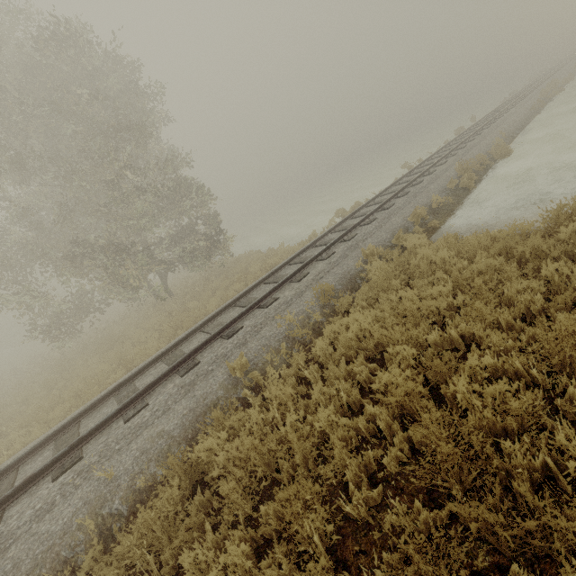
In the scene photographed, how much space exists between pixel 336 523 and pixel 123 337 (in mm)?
13759

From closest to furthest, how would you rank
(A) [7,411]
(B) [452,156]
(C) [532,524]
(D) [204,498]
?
(C) [532,524] < (D) [204,498] < (A) [7,411] < (B) [452,156]

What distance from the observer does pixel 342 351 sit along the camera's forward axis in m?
5.50

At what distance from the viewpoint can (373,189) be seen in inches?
1004

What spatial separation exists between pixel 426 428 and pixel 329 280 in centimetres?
536

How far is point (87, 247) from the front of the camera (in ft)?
42.2

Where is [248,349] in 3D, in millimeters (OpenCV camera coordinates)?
(-923, 1453, 6789)

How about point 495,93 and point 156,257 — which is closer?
point 156,257

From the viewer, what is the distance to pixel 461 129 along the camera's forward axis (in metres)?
24.4

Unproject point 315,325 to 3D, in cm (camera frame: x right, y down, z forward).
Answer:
(66, 89, 688)

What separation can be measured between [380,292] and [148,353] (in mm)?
8427

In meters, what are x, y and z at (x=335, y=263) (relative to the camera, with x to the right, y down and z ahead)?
(1.51, -0.79, 9.20)

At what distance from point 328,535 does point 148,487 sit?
3.20 metres

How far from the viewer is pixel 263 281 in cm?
1047

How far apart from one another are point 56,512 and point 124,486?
4.28 ft

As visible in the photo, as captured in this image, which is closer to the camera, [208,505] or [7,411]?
[208,505]

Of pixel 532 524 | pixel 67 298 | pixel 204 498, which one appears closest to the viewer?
pixel 532 524

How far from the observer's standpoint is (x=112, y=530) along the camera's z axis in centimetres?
434

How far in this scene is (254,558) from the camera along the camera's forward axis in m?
3.22

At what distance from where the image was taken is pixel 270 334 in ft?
23.0

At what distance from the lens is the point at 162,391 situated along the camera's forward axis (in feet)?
21.6

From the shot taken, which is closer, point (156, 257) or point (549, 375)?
point (549, 375)

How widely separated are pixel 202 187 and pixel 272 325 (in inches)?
398
